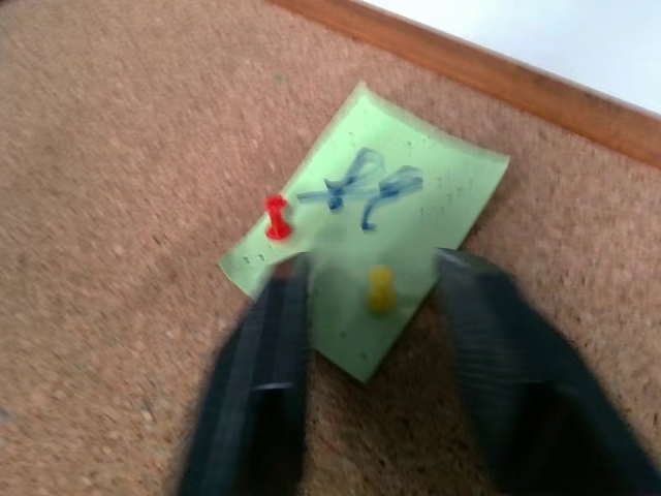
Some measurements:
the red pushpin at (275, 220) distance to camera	0.11 metres
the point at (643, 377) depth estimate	0.09 metres
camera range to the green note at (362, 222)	0.11 metres
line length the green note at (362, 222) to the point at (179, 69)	0.10 metres
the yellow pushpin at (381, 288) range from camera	0.10 metres
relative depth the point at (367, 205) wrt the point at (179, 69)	-0.04 metres
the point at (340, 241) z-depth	0.11 metres
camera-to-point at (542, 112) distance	0.13 metres
